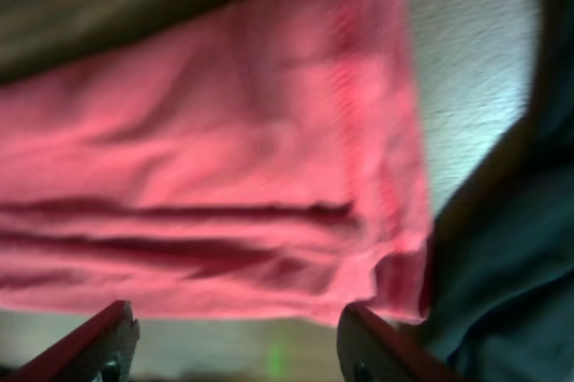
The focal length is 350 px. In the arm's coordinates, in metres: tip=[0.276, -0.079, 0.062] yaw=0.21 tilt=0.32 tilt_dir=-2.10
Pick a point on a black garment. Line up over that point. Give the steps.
Black garment: pixel (502, 328)
Spot straight below the gripper: (267, 194)
Gap right in the image ≈ 0.109 m
Gap up in the image ≈ -0.055 m
Image right, in the arm's axes = (cos(yaw), sin(yaw)) = (cos(0.21), sin(0.21)) = (0.978, 0.208)
Image up, in the arm's axes = (-sin(yaw), cos(yaw)) = (-0.208, 0.978)
Move = gap right × image right + gap up × image up = 0.109 × (0.978, 0.208) + (-0.055) × (-0.208, 0.978) = (0.118, -0.031) m
Target = tip + move = (0.276, -0.079) + (0.118, -0.031) = (0.394, -0.110) m
Length of the move = √(0.118² + (-0.031)²) = 0.122 m
Lined up before moving (within 0.02 m)? 0.122 ≥ 0.02, so no
